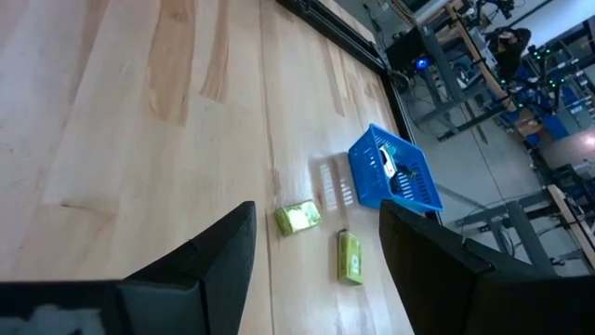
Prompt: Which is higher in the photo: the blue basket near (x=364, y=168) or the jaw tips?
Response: The blue basket near (x=364, y=168).

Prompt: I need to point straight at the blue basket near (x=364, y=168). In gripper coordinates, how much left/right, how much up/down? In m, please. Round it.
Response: Right: 0.08 metres and down: 0.10 metres.

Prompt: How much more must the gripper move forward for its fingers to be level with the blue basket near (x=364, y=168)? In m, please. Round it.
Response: 0.30 metres.

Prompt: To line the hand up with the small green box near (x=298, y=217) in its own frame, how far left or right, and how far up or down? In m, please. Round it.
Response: Left: 0.01 metres and down: 0.10 metres.

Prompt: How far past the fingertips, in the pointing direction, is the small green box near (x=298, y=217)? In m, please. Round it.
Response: 0.18 metres.

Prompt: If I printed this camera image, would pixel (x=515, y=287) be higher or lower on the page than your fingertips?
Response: Lower.

